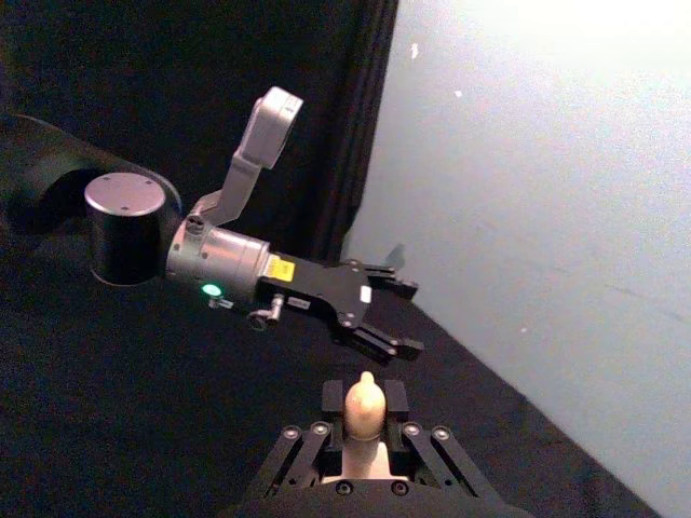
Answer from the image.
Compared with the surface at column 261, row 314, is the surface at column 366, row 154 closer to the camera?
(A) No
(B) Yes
A

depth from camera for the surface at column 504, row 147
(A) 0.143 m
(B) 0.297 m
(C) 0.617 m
C

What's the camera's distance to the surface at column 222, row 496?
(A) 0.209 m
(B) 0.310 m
B

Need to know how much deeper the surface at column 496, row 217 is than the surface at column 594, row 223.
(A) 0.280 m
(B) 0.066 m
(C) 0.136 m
C

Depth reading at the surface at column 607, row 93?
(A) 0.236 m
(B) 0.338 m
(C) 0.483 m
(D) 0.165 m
C

